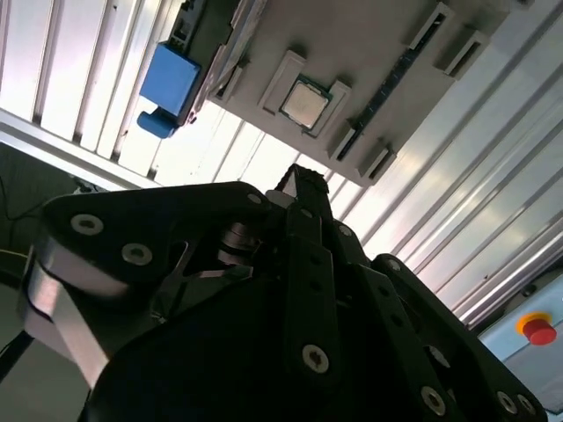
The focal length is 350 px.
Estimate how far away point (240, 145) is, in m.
0.346
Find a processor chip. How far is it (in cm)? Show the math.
Position in the image: (303, 105)
Edge pixels: (294, 120), (314, 87)
Size in pixels = sqrt((314 - 294)^2 + (120 - 87)^2) = 39 px
Actual size: about 3.3 cm
Distance from the camera = focal length * actual size / size in pixels = 350 * 3.3 / 39 = 29.6 cm
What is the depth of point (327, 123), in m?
0.314
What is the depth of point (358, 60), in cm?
29.4
